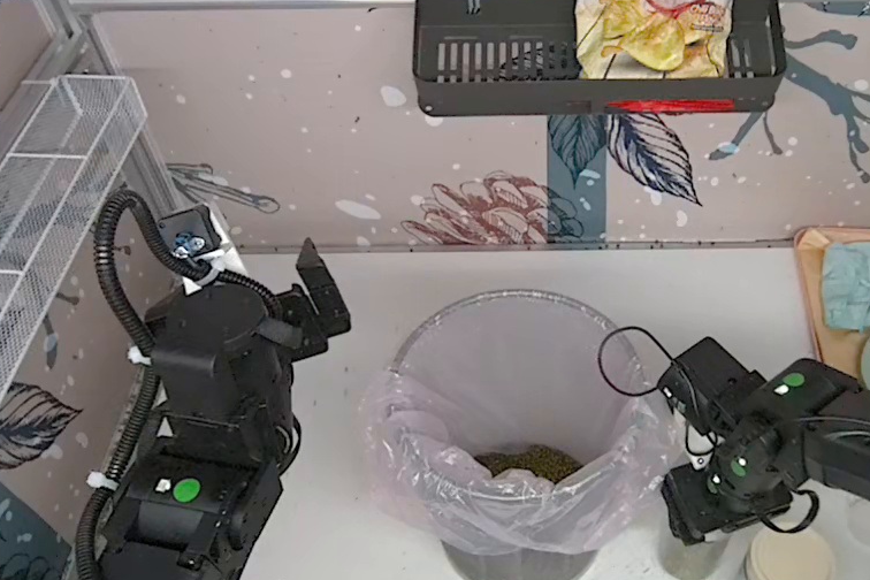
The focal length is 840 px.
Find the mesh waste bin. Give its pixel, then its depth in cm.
(493, 577), 86.0 cm
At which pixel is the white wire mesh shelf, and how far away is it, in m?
(63, 143), 0.924 m
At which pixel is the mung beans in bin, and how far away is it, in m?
(541, 460), 0.997 m
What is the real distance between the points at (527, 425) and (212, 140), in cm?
59.9
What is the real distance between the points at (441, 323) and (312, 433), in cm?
19.8
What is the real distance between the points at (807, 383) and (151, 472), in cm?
45.4
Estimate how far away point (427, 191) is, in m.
1.223
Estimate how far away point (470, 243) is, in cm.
128.2
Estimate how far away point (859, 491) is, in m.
0.578
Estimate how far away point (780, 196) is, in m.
1.233
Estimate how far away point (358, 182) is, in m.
1.197
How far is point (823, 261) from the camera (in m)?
1.202
